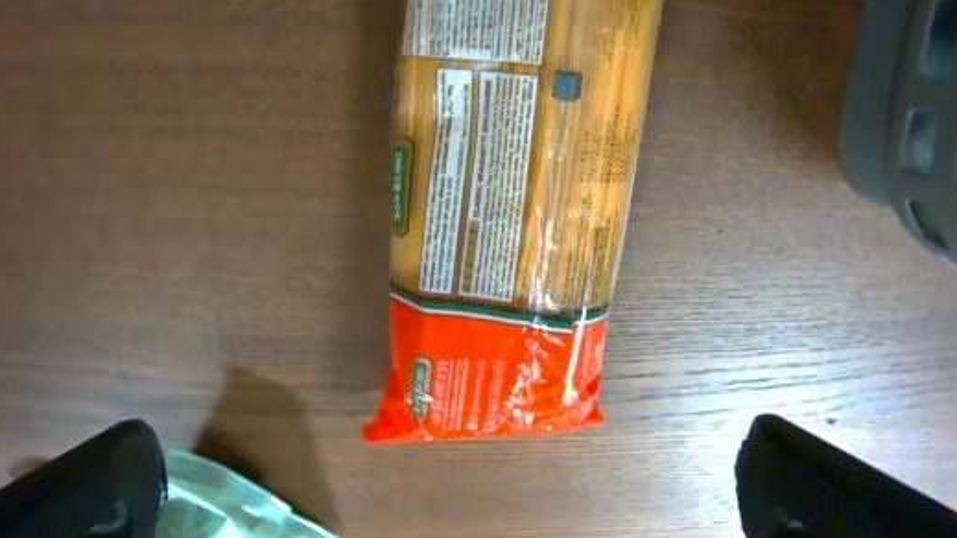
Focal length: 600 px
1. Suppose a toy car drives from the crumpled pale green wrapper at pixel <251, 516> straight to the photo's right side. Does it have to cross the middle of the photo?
Yes
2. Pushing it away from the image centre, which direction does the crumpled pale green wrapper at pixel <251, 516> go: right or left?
Left
